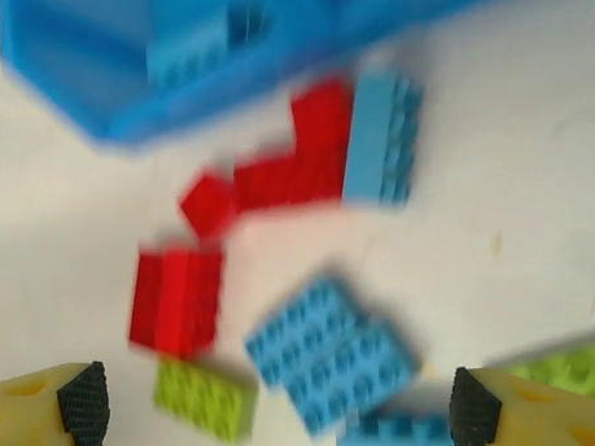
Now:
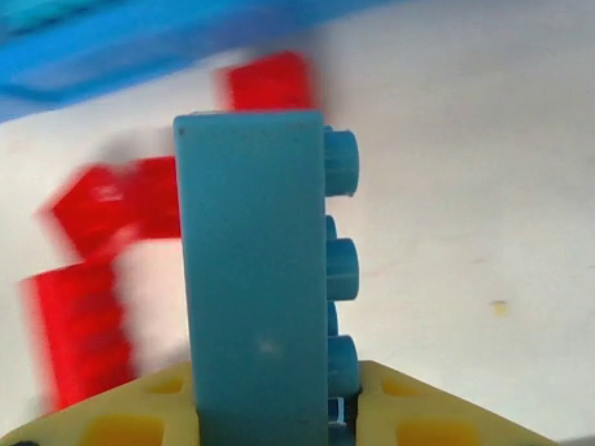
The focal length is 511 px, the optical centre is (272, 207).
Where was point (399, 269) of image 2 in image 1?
[422, 223]
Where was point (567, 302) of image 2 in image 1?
[545, 236]
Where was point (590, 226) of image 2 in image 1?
[558, 177]
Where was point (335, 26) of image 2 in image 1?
[366, 57]
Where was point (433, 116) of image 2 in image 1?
[438, 111]
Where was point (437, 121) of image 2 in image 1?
[441, 114]
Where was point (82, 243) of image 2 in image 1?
[200, 223]
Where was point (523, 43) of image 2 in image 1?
[498, 52]
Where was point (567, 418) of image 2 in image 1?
[553, 324]
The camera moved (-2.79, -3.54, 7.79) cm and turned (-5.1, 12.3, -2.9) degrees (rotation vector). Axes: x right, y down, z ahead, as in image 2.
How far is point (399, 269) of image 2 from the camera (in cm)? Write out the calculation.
Match in image 1: (422, 223)
Lens distortion: small
With the camera's turn undone = (422, 223) rotated by (5.1, -12.3, 2.9) degrees = (308, 182)
Parallax in x = 308 - 399 = -91 px
Pixels from centre = 308 - 272 = 36 px
Depth = (focal length × move right - pixels from centre × move ahead) / parallax = (511 × (-2.79) - 36 × 7.79) / (-91) = (-1425.69 - 280.44) / (-91) = -1706.13 / (-91) = 18.7 cm
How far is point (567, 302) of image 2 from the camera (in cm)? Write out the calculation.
Match in image 1: (545, 236)
Lens distortion: small
With the camera's turn undone = (545, 236) rotated by (5.1, -12.3, 2.9) degrees = (416, 200)
Parallax in x = 416 - 567 = -151 px
Pixels from centre = 416 - 272 = 144 px
Depth = (focal length × move right - pixels from centre × move ahead) / parallax = (511 × (-2.79) - 144 × 7.79) / (-151) = (-1425.69 - 1121.76) / (-151) = -2547.45 / (-151) = 16.9 cm
